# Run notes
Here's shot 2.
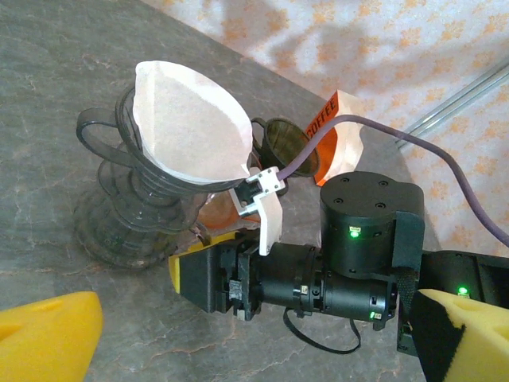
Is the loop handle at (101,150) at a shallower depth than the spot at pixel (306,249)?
Yes.

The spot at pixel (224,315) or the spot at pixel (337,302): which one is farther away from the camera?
The spot at pixel (224,315).

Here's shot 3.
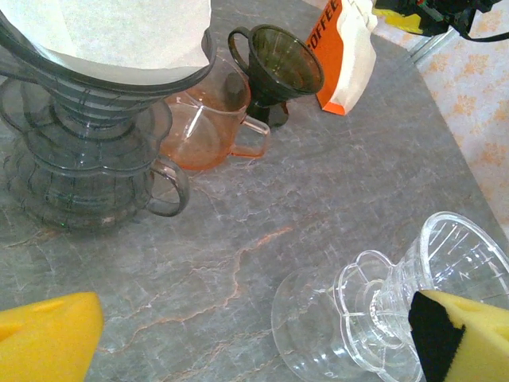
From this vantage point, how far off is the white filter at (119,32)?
About 12.1 cm.

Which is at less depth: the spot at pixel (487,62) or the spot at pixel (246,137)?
The spot at pixel (246,137).

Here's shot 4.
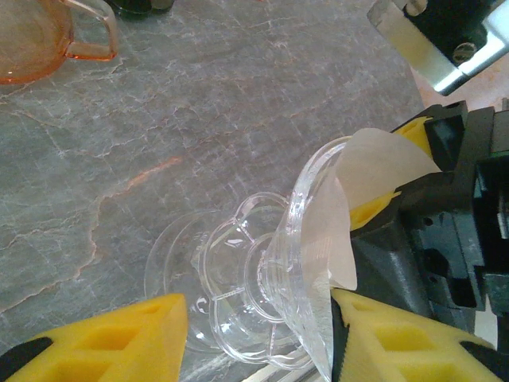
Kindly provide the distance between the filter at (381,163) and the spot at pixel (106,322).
About 11.6 cm.

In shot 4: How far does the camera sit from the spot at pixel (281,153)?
About 34.6 cm.

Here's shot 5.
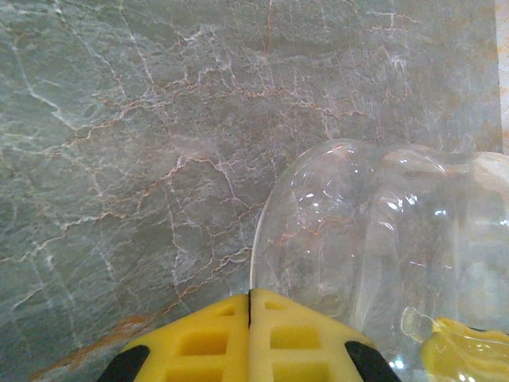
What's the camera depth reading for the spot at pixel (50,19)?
About 7.7 cm.

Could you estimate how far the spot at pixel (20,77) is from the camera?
About 7.3 cm.

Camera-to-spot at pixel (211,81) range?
About 10.9 cm.

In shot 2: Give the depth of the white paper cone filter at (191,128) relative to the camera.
About 21.7 cm.

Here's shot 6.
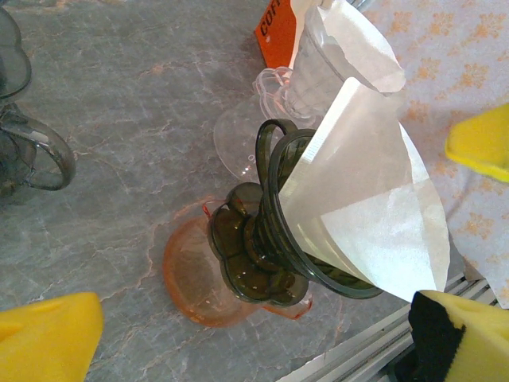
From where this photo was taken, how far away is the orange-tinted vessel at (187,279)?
About 27.1 cm.

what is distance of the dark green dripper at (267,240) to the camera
About 18.8 cm.

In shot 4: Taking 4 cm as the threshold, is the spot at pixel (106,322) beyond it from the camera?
Yes.

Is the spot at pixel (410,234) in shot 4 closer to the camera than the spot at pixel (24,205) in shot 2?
Yes.

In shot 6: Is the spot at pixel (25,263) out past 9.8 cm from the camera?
Yes.

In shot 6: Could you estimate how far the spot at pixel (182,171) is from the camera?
About 33.1 cm.

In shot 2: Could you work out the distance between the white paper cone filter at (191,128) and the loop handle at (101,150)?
About 6.7 cm.

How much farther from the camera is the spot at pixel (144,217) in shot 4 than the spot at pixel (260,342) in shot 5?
18.0 cm.

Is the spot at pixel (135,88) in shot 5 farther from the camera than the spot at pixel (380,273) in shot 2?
No.

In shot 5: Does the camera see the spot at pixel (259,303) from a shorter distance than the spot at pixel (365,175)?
Yes.

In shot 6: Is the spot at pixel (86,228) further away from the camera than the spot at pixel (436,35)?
No.

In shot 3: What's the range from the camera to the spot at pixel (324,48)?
About 48.0 cm.

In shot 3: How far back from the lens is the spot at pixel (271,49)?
About 39.3 cm.

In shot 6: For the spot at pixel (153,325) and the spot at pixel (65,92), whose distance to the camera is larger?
The spot at pixel (65,92).

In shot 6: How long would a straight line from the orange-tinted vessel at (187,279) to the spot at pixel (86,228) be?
About 9.3 cm.

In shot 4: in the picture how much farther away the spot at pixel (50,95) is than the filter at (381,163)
About 9.5 cm.

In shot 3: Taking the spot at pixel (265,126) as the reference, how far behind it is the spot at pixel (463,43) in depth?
About 45.8 cm.

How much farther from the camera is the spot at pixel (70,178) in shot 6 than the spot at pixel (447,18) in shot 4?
12.4 cm.

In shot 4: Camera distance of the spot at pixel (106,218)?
About 22.7 cm.

